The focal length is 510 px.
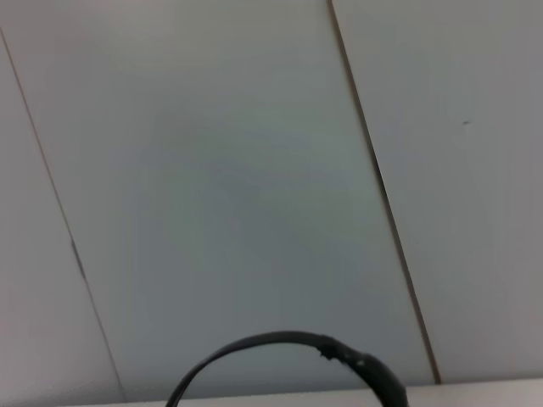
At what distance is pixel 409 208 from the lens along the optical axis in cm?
45.5

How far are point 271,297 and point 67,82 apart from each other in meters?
0.336

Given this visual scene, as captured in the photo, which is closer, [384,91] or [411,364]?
[384,91]

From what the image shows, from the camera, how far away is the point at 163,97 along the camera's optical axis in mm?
541

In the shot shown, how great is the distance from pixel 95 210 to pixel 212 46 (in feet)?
0.811

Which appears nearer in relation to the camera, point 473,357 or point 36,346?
point 473,357

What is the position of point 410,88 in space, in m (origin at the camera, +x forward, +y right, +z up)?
(0.431, 0.111, 0.097)

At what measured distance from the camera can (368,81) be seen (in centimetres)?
44.5

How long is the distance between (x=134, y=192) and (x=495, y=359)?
0.404 meters

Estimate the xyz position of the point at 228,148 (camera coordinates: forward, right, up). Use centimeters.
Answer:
(52.1, -4.9, 5.7)

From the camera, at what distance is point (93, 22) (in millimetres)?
558

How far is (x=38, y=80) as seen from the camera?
1.986 ft

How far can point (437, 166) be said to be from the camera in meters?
0.437

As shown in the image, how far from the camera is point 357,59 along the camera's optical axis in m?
0.444

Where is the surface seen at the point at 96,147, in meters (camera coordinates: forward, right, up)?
(0.592, -0.207, 0.066)

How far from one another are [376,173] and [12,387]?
597 mm

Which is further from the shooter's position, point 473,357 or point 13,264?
point 13,264

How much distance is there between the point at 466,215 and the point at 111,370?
46.9 cm

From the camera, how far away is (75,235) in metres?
0.632

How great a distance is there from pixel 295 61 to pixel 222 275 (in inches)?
9.35

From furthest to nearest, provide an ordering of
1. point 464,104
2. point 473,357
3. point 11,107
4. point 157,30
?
point 11,107, point 157,30, point 473,357, point 464,104

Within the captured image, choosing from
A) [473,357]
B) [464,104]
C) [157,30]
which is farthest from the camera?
[157,30]

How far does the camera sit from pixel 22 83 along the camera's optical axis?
61.6 centimetres
